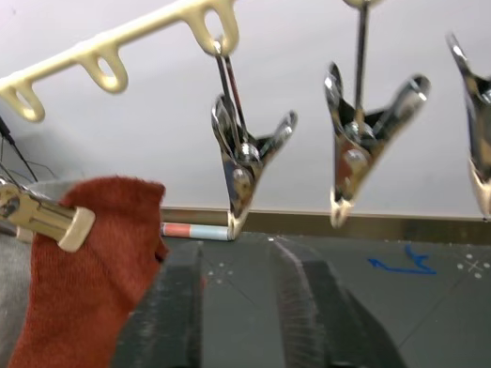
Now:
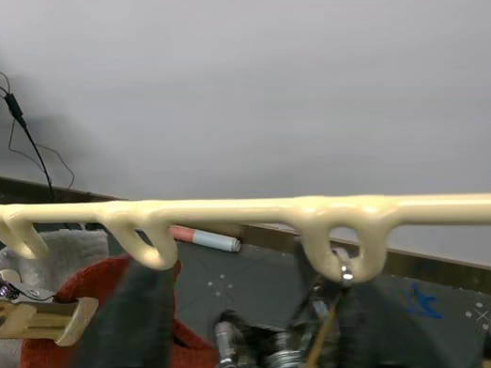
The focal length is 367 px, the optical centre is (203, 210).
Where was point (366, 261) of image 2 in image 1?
moved
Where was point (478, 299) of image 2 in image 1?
[468, 251]
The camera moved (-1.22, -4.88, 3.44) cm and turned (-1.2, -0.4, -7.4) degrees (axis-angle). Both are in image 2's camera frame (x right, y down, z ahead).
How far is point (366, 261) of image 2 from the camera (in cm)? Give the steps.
Match in image 1: it moved, so can't triangulate
Depth ≈ 6.7 cm
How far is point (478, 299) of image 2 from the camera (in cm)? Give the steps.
Match in image 1: (468, 251)
Lens distortion: small
Corrected for the turn = (468, 251) rotated by (1.2, 0.4, 7.4) degrees = (464, 277)
Parallax in y = 277 - 299 = -22 px
Pixels from centre = 277 - 210 = 67 px
Depth = (focal length · move down - pixels from centre · move ahead) / parallax = (367 · (-4.88) - 67 · 3.44) / (-22) = (-1790.96 - 230.48) / (-22) = -2021.44 / (-22) = 91.9 cm
